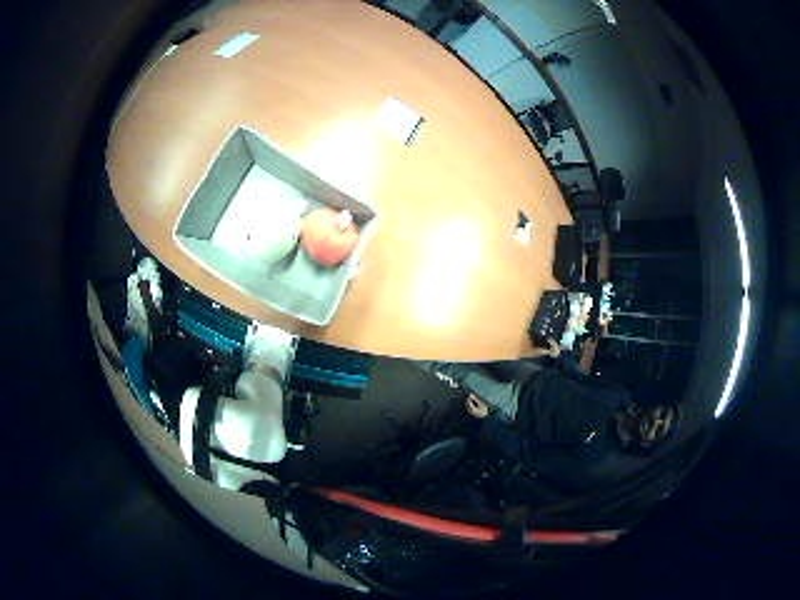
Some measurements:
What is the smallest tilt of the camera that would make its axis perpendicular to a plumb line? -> 62°
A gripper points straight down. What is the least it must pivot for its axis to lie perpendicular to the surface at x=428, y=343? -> 0°
